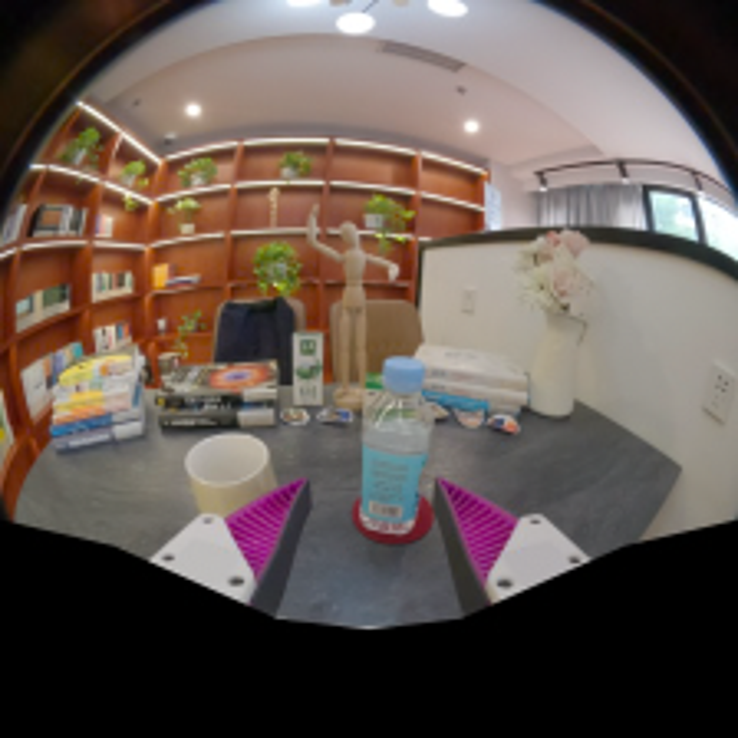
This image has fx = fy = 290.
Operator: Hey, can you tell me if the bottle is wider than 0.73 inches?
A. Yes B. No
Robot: A
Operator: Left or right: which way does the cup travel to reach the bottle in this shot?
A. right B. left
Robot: A
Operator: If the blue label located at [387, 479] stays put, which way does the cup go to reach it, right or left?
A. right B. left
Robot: A
